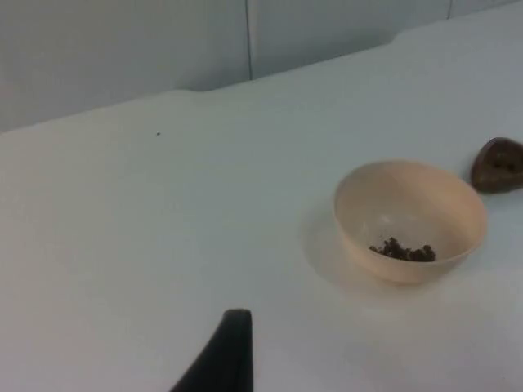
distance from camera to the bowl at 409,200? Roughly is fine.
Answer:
That's 0.56 m.
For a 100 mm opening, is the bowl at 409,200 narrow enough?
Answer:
No.
